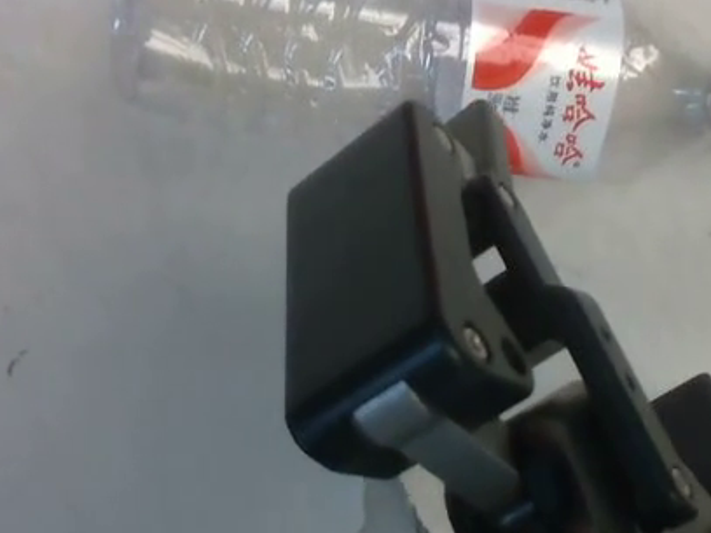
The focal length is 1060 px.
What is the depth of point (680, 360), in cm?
47.5
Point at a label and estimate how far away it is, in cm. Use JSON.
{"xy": [545, 35], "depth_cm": 32.7}
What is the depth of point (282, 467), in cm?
49.4
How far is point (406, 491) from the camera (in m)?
0.497
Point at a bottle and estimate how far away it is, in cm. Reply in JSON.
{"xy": [596, 91], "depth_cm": 33.5}
